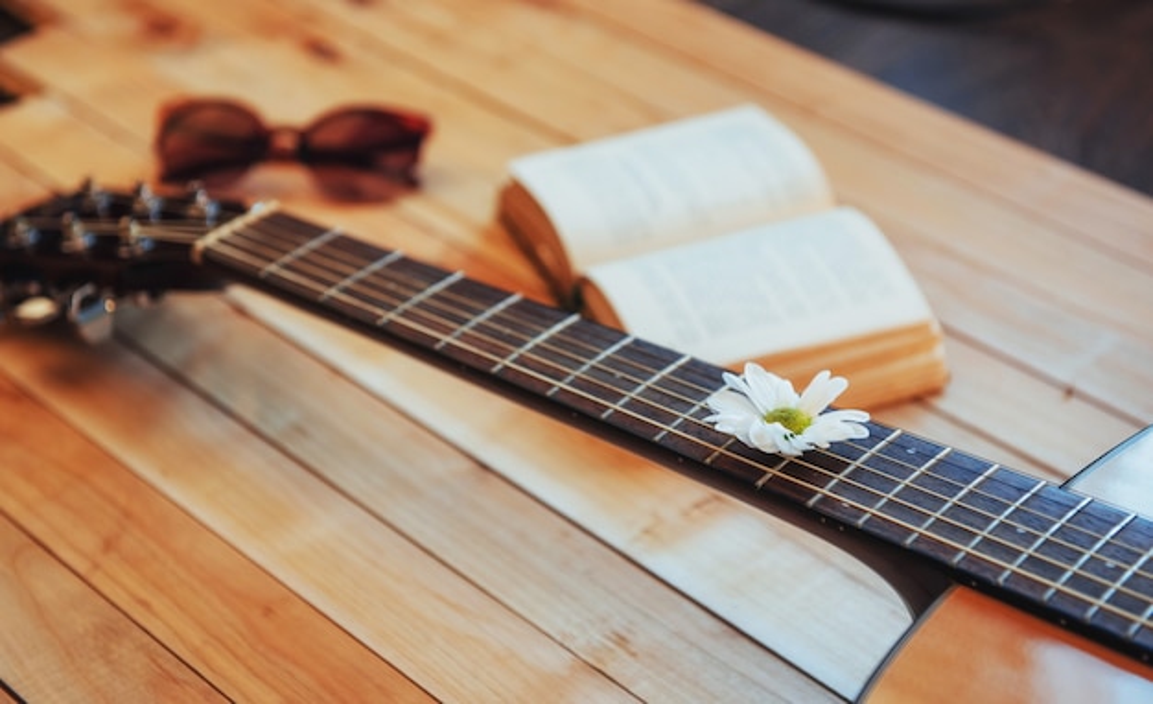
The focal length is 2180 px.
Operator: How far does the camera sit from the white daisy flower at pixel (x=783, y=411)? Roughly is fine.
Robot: Roughly 83 cm.
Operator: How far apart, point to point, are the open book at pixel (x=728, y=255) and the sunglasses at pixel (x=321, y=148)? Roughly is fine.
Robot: Roughly 24 cm in a straight line.
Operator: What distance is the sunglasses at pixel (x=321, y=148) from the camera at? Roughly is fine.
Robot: Its depth is about 111 cm.
